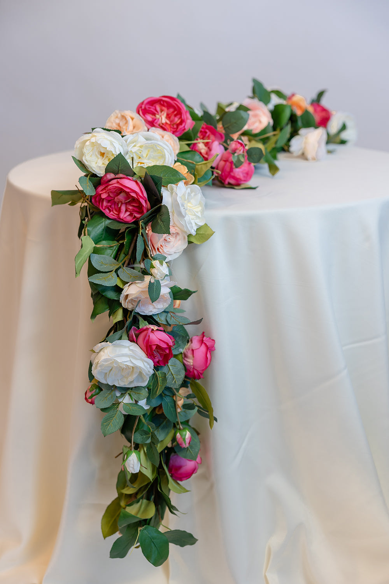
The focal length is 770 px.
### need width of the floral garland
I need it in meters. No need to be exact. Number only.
0.18

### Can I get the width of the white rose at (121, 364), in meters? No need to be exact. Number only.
0.09

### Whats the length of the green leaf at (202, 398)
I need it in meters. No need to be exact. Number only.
0.08

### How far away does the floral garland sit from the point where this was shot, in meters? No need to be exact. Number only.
1.12

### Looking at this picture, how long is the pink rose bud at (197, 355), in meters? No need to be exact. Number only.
0.07

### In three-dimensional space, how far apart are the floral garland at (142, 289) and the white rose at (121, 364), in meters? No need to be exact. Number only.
0.11

